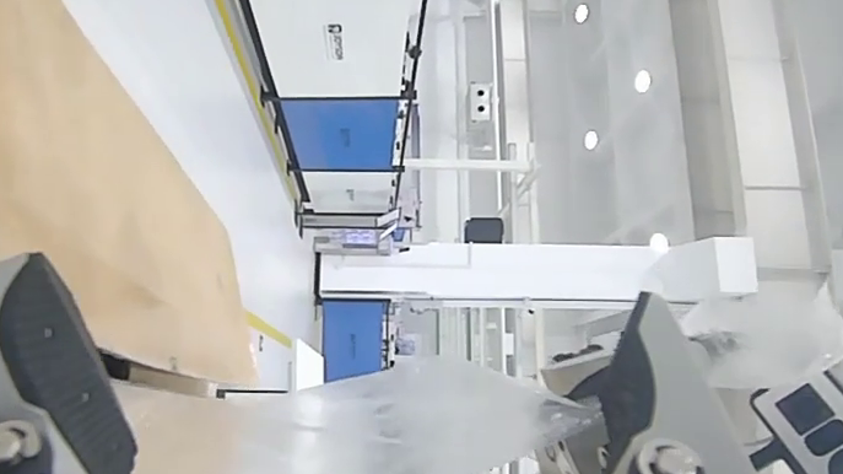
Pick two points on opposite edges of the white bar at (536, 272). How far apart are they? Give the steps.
Actual span ≈ 410.2 cm
Edges: (320, 277), (754, 268)
Span in the image = sqrt((754 - 320)^2 + (277 - 268)^2) = 434 px
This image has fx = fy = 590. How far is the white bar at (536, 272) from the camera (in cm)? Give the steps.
Distance = focal length * actual span / span in the image = 590 * 410.2 / 434 = 557.6 cm
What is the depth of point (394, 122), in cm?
434.1
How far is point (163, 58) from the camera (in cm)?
236.3
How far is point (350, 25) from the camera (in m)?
3.322
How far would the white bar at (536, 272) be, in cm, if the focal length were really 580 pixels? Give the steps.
Distance = focal length * actual span / span in the image = 580 * 410.2 / 434 = 548.2 cm
